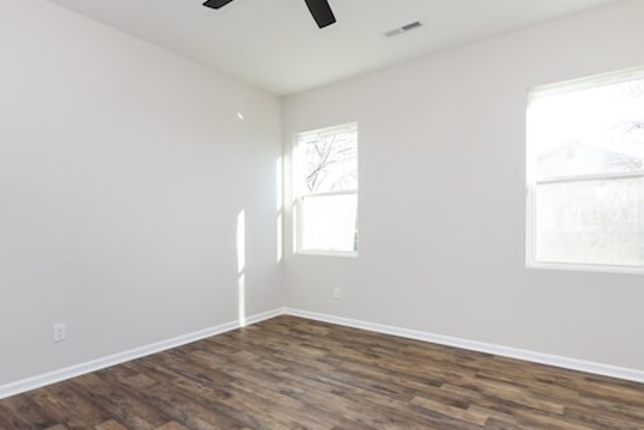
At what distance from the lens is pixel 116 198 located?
3104 mm

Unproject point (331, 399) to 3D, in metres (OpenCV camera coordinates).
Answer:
(0.05, 1.24, 2.51)

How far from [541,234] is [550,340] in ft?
2.84

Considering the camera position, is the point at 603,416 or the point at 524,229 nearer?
the point at 603,416

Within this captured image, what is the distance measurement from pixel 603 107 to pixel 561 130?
302 mm

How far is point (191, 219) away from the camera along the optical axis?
12.2ft

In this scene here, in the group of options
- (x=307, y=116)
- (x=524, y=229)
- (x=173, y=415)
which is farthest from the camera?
(x=307, y=116)

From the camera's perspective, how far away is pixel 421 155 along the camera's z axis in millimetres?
3841

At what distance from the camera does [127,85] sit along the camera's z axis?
10.5 ft

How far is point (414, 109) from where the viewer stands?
3893mm

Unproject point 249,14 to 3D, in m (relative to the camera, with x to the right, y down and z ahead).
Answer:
(-0.58, -1.55, 2.96)

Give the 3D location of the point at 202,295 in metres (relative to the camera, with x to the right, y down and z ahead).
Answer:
(-1.24, 0.83, 3.81)

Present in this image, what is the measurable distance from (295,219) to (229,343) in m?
1.78

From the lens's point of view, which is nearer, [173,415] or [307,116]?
[173,415]

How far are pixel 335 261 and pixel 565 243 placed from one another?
87.2 inches

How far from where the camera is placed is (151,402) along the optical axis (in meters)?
2.40

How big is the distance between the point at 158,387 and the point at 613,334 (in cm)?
338

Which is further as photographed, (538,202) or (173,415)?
(538,202)

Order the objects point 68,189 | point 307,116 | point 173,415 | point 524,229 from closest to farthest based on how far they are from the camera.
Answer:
point 173,415
point 68,189
point 524,229
point 307,116

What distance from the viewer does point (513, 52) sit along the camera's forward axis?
3382mm

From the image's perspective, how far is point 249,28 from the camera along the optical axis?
317 centimetres

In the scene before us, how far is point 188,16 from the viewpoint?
9.73 ft

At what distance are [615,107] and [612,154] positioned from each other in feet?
1.18
